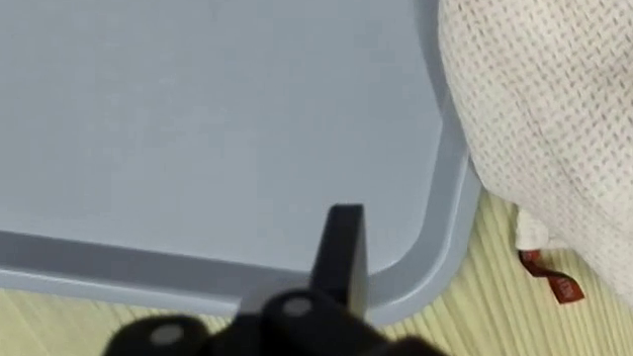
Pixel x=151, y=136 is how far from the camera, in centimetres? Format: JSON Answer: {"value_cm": 33.2}
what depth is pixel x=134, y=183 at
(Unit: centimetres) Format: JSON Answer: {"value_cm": 34.4}
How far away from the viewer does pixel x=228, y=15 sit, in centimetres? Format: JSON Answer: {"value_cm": 30.4}
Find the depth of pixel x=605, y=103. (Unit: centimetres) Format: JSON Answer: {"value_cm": 25.3}
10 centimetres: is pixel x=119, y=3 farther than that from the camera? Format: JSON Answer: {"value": true}
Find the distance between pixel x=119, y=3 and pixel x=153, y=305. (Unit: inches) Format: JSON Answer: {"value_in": 5.4}
